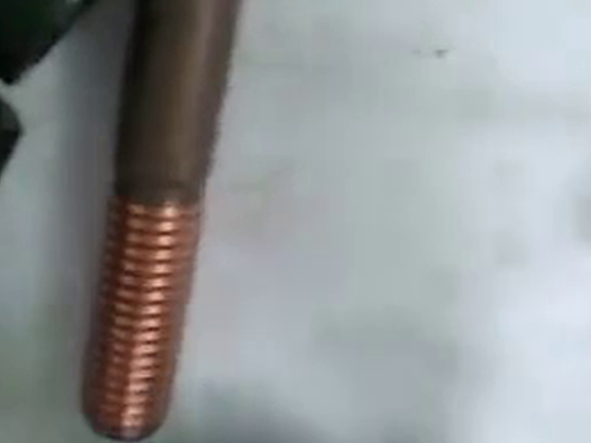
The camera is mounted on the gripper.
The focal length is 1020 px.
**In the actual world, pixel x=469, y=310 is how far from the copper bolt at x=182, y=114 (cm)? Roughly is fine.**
4 centimeters.

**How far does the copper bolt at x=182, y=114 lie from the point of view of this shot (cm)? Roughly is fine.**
10 centimeters.

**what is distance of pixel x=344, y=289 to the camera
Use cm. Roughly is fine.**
12 centimeters.

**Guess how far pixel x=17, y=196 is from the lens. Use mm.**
116 millimeters.

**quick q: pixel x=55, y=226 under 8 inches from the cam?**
Yes.

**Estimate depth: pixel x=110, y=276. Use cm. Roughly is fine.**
11 centimeters.

